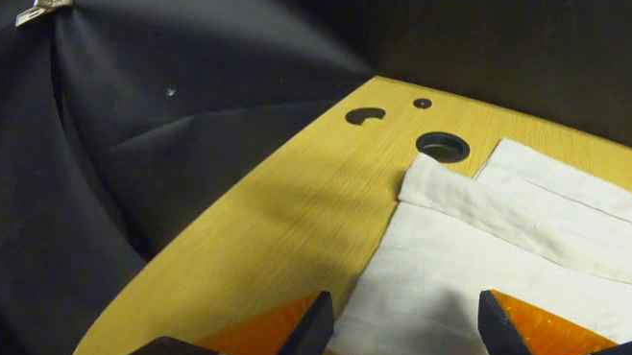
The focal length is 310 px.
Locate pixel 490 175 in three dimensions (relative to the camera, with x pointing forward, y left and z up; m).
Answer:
(0.237, -0.151, 0.001)

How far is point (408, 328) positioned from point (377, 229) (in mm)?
85

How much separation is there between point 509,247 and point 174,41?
464 mm

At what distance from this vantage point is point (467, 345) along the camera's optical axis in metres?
0.14

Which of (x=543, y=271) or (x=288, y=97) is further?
(x=288, y=97)

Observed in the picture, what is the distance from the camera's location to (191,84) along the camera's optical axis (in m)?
0.40

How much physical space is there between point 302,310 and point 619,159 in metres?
0.38

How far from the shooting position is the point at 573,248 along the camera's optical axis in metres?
0.16

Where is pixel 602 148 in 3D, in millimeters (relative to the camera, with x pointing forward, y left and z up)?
(244, -333, 36)

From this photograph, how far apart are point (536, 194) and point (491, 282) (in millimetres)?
109

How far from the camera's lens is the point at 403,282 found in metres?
0.18

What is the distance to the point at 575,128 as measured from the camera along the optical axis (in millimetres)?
268

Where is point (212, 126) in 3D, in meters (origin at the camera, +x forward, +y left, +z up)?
(0.441, 0.159, 0.082)

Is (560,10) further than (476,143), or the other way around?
(476,143)

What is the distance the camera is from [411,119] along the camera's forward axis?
31.8cm

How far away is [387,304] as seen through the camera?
0.17m

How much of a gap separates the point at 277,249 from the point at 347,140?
0.15 m

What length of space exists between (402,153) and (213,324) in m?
0.23

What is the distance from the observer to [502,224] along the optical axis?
194 mm

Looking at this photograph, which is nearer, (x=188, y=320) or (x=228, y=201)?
(x=188, y=320)

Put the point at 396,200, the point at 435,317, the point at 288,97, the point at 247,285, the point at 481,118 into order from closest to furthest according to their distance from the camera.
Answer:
the point at 435,317, the point at 247,285, the point at 396,200, the point at 481,118, the point at 288,97

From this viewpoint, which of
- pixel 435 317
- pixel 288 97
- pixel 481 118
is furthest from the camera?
pixel 288 97

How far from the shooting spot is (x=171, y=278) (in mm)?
194
